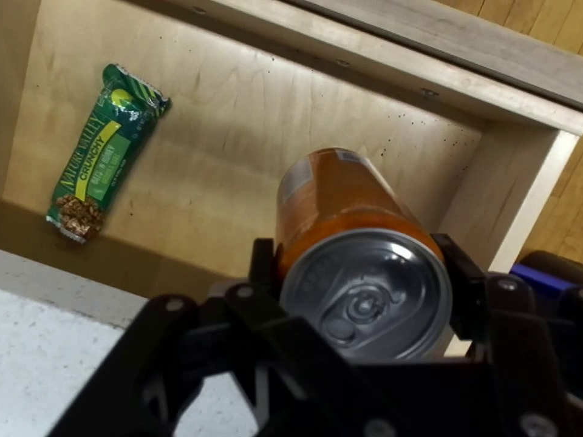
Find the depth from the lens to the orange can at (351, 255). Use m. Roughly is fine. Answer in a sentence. Measured from the camera, the orange can at (351, 255) is 0.14m away.
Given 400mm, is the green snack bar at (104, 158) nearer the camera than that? Yep
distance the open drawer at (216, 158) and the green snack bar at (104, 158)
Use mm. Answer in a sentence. Between the open drawer at (216, 158) and the green snack bar at (104, 158), the distance is 82mm.
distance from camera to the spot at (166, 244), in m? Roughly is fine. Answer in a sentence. From where the picture was taken, the spot at (166, 244) is about 0.36m away.
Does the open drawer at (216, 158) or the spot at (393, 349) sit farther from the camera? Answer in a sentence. Depth comparison of the open drawer at (216, 158) and the spot at (393, 349): the farther is the open drawer at (216, 158).
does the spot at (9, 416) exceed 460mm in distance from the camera Nope
